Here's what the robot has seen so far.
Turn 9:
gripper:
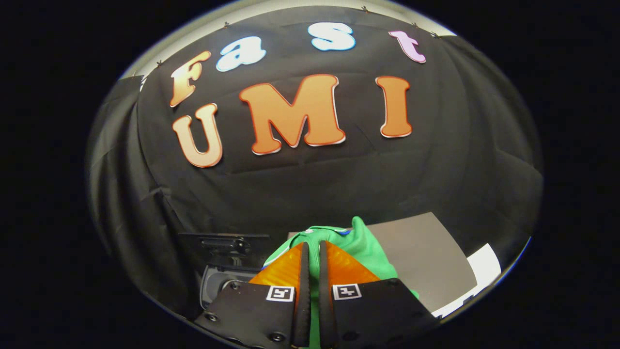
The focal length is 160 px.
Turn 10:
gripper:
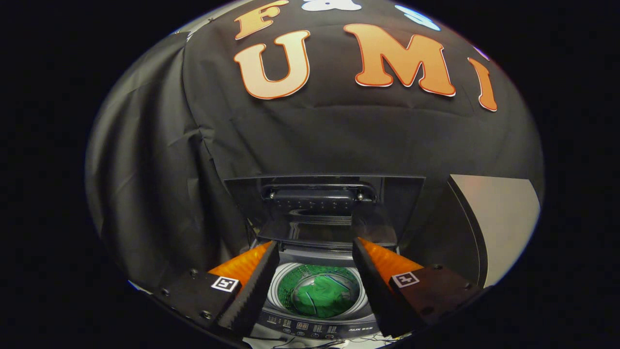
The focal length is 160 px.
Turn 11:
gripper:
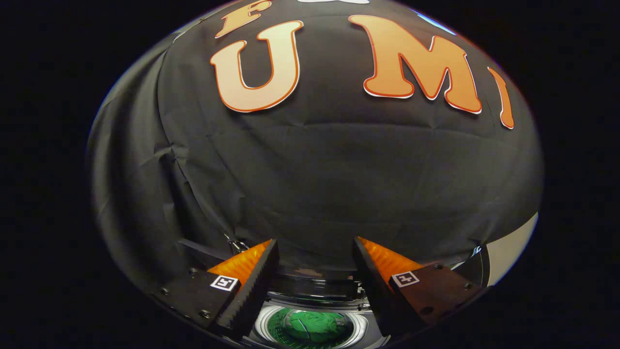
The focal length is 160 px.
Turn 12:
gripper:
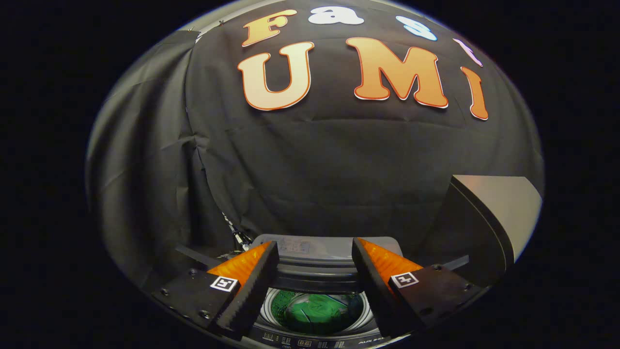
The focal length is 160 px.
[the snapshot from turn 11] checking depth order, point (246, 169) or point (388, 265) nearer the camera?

Point (388, 265)

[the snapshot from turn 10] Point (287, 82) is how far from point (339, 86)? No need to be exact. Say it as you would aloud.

One hundred seventy-nine millimetres

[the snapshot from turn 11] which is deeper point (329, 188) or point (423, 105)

Point (329, 188)

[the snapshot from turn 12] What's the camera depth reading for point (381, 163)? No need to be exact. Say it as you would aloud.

Five hundred thirty-two millimetres

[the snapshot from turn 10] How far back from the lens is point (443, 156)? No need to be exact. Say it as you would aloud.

Four hundred fifty-four millimetres

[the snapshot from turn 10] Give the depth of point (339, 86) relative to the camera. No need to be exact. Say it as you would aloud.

Four hundred fourteen millimetres

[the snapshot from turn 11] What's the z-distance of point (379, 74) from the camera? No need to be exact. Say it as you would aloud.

Two hundred forty-eight millimetres

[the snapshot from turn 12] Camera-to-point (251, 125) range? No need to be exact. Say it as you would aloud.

Five hundred sixty-two millimetres

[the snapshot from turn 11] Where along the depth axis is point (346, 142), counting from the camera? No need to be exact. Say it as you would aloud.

Three hundred seventy-six millimetres

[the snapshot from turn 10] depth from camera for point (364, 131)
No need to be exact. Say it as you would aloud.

Four hundred ninety-nine millimetres

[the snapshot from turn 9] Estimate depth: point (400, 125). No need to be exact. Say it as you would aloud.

Five hundred fifty millimetres

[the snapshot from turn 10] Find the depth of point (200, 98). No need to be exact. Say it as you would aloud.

Four hundred forty-nine millimetres

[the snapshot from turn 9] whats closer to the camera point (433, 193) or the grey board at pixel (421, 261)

The grey board at pixel (421, 261)

